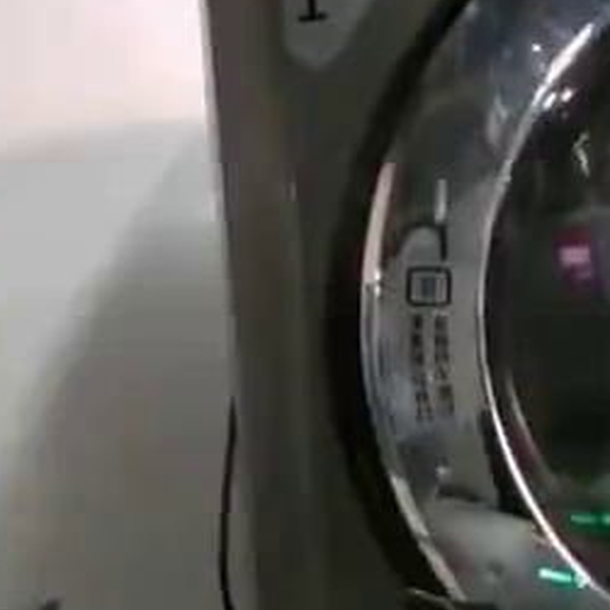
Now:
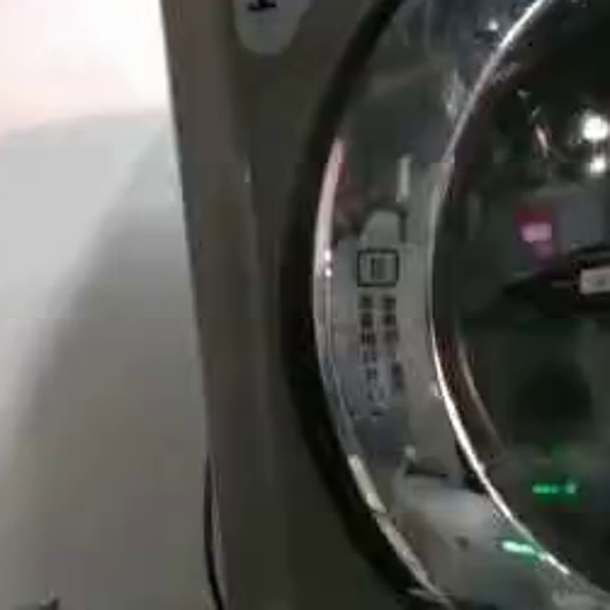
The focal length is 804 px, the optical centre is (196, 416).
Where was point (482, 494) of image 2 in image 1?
[525, 519]
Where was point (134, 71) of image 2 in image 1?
[168, 79]
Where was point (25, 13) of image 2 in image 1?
[51, 23]
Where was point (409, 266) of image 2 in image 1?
[460, 286]
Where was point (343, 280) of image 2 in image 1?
[393, 299]
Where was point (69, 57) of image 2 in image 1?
[93, 67]
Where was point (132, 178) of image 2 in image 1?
[163, 183]
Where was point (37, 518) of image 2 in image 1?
[49, 531]
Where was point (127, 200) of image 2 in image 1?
[158, 206]
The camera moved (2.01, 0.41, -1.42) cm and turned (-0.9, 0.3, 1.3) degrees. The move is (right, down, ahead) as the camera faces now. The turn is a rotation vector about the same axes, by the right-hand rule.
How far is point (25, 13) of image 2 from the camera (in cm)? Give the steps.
In image 1: (51, 23)
Lens distortion: small
With the camera's turn undone = (51, 23) rotated by (0.9, -0.3, -1.3) degrees = (36, 10)
Shift in x = 36 - 25 = 11 px
Pixels from centre = 36 - 196 = -160 px
Depth = (focal length * move right - pixels from centre * move ahead) / shift = (804 * 2.01 - (-160) * (-1.42)) / 11 = (1616.04 - 227.2) / 11 = 1388.84 / 11 = 126.3 cm
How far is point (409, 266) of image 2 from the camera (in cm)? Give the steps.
In image 1: (460, 286)
Lens distortion: small
With the camera's turn undone = (460, 286) rotated by (0.9, -0.3, -1.3) degrees = (453, 267)
Shift in x = 453 - 409 = 44 px
Pixels from centre = 453 - 196 = 257 px
Depth = (focal length * move right - pixels from centre * move ahead) / shift = (804 * 2.01 - 257 * (-1.42)) / 44 = (1616.04 - (-364.94)) / 44 = 1980.98 / 44 = 45.0 cm
